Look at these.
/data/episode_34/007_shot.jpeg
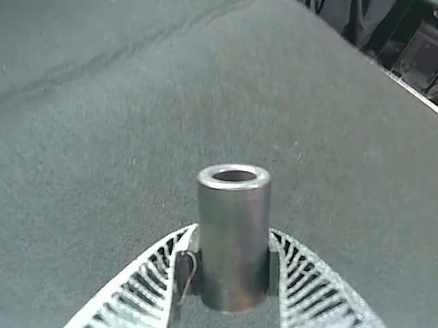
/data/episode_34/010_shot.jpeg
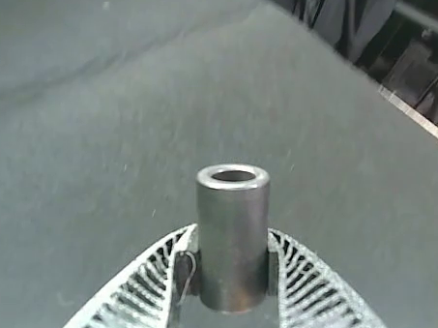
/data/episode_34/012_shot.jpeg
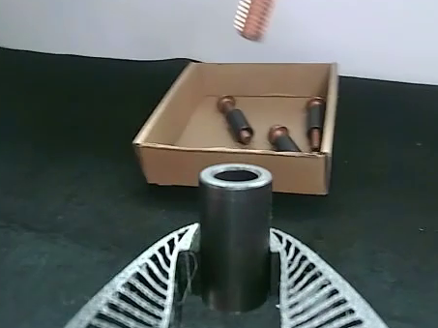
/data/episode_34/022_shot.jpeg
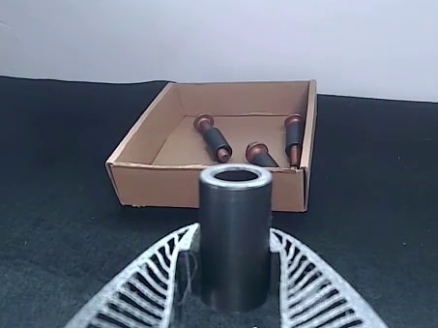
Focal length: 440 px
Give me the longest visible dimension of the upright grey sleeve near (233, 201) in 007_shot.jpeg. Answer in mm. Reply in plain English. Measured along its longest side, the upright grey sleeve near (233, 201) in 007_shot.jpeg is about 42 mm.
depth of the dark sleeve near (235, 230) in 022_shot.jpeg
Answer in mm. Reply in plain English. The estimated depth of the dark sleeve near (235, 230) in 022_shot.jpeg from the camera is 116 mm.
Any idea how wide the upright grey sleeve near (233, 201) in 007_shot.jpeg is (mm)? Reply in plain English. The width of the upright grey sleeve near (233, 201) in 007_shot.jpeg is 19 mm.
